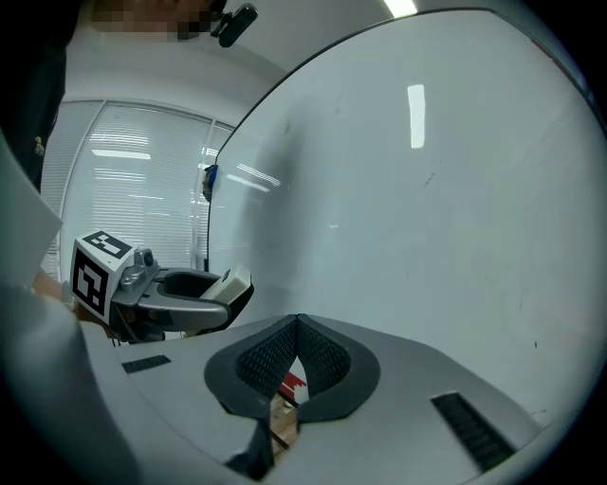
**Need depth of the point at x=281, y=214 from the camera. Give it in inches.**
I'd estimate 10.6 in.

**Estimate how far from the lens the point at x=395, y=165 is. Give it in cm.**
Roughly 13.8 cm from the viewpoint.

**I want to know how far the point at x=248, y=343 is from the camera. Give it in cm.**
Depth: 6.3 cm.

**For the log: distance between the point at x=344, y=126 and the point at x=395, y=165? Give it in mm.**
109 mm

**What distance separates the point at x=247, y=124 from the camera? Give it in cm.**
44.1 cm from the camera.

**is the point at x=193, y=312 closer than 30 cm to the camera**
Yep

